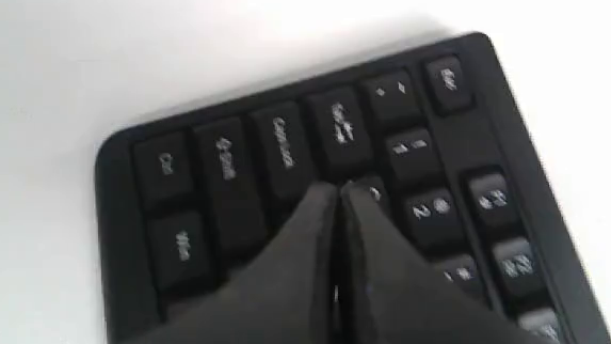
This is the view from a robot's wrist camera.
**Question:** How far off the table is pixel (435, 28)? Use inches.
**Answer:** about 0 inches

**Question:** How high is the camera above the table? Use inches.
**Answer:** about 7 inches

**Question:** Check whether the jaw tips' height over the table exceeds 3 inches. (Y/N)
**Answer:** N

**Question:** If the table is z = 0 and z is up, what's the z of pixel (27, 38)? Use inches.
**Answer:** about 0 inches

